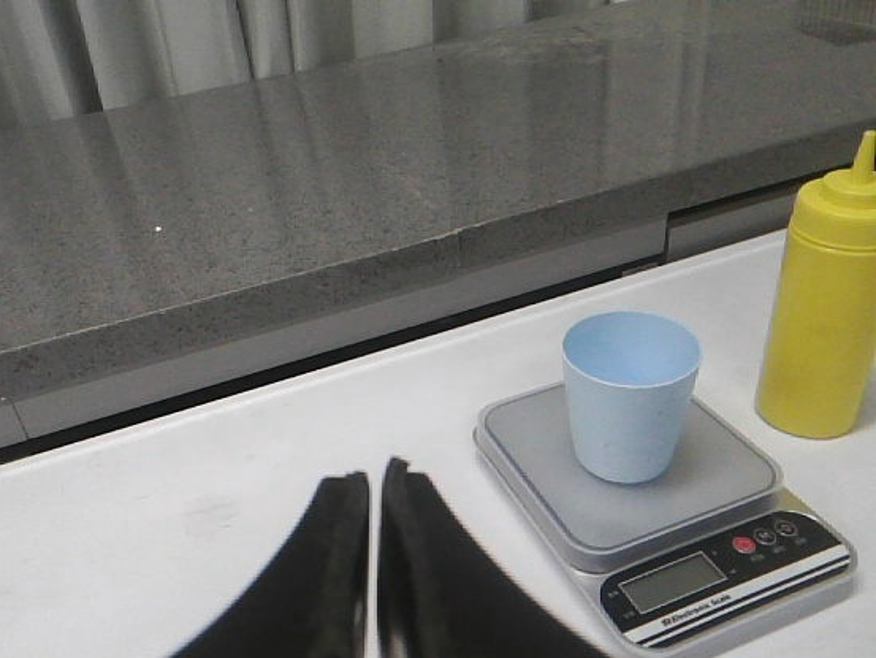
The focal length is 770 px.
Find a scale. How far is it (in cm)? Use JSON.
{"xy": [697, 558], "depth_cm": 43.5}
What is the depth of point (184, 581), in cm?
49.0
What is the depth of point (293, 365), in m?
0.664
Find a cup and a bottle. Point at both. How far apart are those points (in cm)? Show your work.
Cup: pixel (631, 363), depth ≈ 47.4 cm
Bottle: pixel (821, 341), depth ≈ 49.2 cm
Offset across the image ≈ 12.5 cm
Depth offset = 49.2 - 47.4 = 1.8 cm
Distance = √(offset across the image² + depth offset²) = √(12.5² + 1.8²) = 12.6 cm
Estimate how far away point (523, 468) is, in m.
0.488
